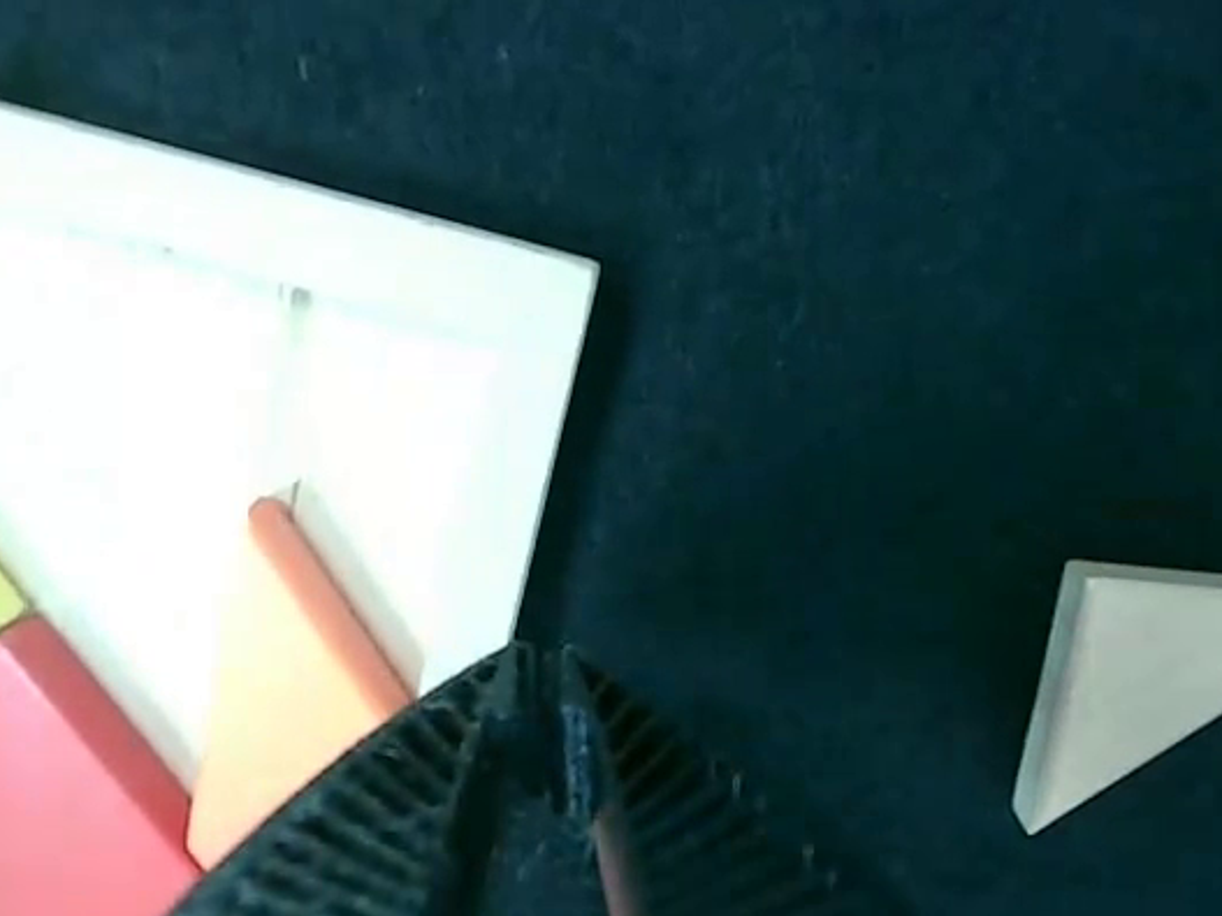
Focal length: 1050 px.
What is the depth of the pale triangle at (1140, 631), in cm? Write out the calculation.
Actual size ≈ 2.4 cm
Edges: (1098, 564), (1201, 727)
Size in pixels = √((1201 − 1098)² + (727 − 564)²) = 193 px
Distance from the camera = focal length × actual size / size in pixels = 1050 × 2.4 / 193 = 13.1 cm
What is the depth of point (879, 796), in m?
0.143
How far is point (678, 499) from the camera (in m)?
0.132
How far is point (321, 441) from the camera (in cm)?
13.0
